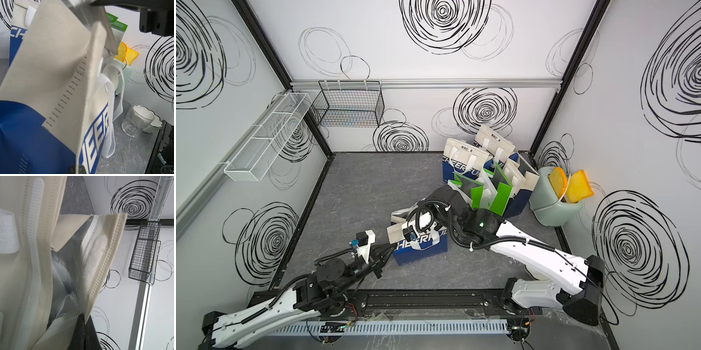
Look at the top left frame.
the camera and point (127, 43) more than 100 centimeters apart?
Nope
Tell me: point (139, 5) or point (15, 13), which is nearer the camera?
Point (139, 5)
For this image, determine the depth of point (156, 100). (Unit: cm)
71 centimeters
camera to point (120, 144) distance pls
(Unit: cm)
42 centimeters
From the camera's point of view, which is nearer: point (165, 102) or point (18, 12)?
Point (18, 12)
